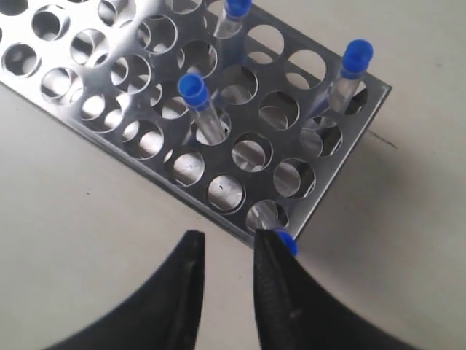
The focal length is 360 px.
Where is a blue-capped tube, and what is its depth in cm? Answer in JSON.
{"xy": [193, 90], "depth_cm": 15.5}
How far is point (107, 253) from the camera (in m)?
0.263
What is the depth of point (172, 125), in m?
0.188
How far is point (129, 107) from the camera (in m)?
0.190
